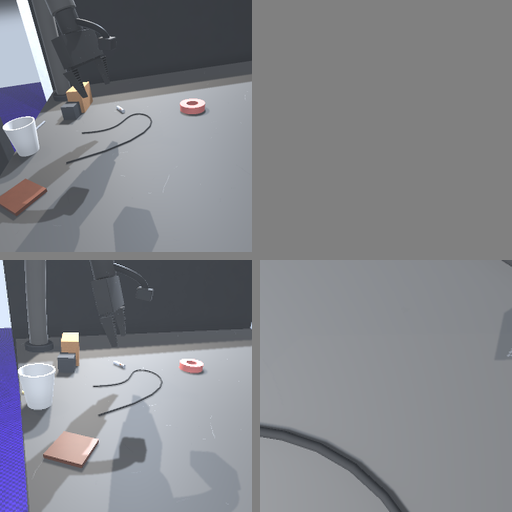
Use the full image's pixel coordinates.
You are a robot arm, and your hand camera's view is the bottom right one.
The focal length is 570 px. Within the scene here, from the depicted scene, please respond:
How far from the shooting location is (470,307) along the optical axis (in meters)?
0.20

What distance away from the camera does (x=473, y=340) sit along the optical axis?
0.20 m

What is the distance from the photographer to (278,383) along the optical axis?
0.20m

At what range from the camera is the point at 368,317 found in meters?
0.20

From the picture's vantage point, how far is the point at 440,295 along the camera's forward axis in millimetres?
204

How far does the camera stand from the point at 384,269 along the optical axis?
0.20 metres

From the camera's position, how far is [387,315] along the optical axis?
8.04 inches
